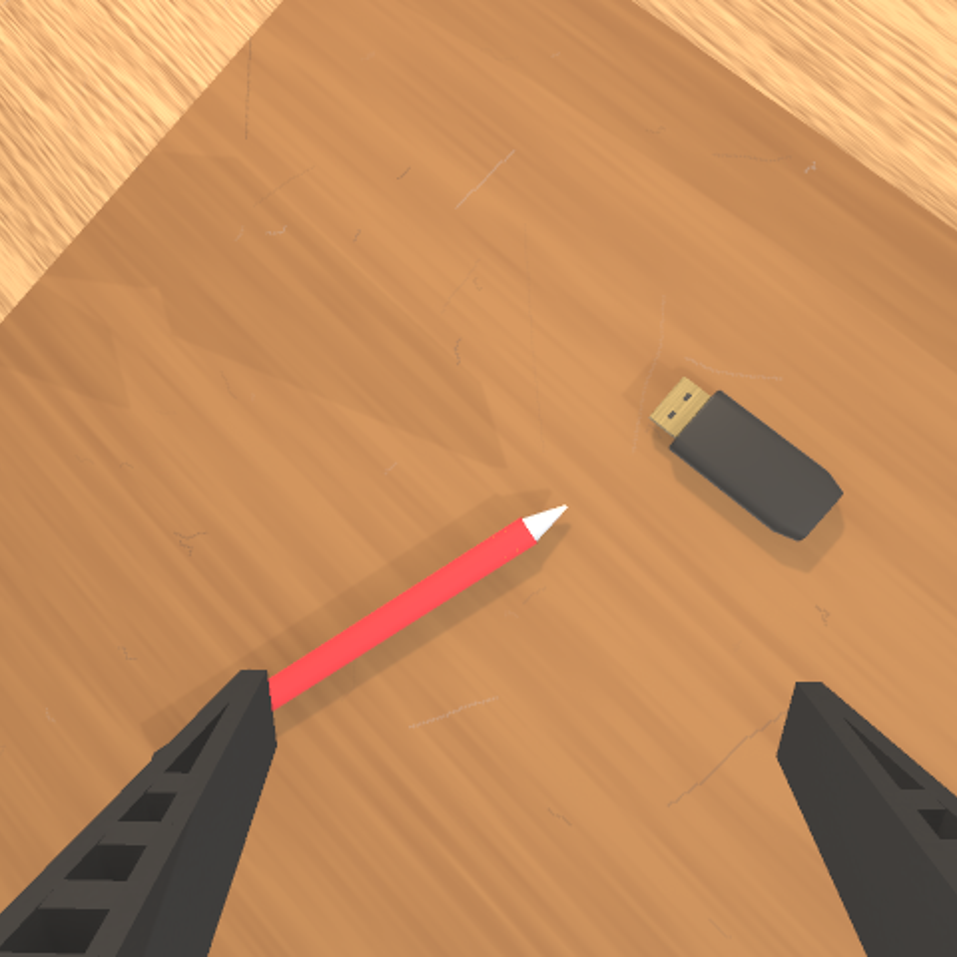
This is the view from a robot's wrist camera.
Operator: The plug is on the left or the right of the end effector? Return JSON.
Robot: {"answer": "right"}
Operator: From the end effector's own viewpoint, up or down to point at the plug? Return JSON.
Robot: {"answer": "up"}
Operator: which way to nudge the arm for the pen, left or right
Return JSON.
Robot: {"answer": "left"}
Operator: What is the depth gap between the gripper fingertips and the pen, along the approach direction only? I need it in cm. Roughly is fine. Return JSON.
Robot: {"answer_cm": 6}
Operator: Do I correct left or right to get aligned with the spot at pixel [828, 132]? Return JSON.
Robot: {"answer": "right"}
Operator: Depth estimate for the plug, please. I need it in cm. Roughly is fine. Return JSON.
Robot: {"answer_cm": 17}
